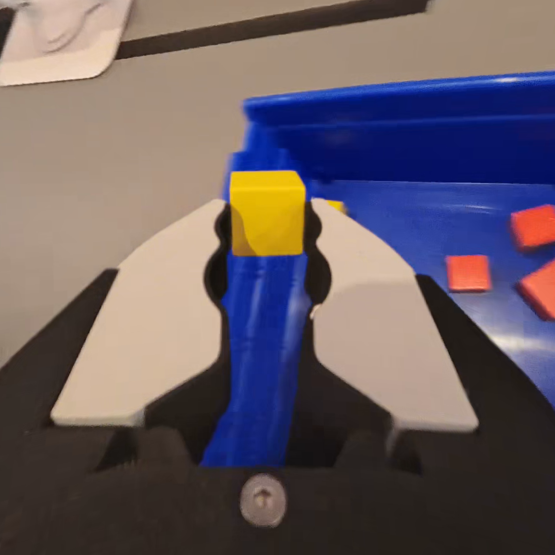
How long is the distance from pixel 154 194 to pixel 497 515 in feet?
1.20

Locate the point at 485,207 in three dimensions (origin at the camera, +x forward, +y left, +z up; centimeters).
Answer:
(25.7, -13.7, 5.0)

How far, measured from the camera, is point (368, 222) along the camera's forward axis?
285 millimetres

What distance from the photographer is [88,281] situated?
38.4 cm

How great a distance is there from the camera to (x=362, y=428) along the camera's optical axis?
2.74 inches

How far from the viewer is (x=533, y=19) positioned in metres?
0.26

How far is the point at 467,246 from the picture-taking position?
25.9 centimetres

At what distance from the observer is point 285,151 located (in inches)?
10.34

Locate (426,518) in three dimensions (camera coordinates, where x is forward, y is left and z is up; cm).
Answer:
(5.2, -1.8, -2.9)

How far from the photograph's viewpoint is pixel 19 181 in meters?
0.45

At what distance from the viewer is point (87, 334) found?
3.04 inches

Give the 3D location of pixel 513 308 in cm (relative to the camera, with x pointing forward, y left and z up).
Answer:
(24.5, -14.4, -1.5)

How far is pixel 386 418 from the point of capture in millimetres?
67
